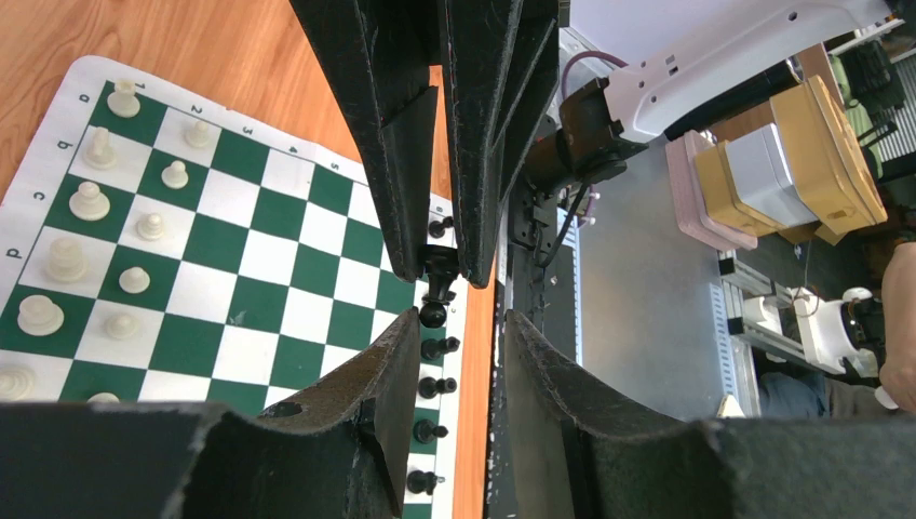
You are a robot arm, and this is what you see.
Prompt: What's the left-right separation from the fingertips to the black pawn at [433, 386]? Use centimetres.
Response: 2.7 centimetres left.

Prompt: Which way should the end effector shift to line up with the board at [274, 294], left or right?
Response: Left.

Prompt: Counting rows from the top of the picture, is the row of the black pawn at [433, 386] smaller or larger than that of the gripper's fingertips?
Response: Larger.

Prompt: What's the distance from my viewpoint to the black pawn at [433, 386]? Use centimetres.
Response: About 40.3 centimetres.

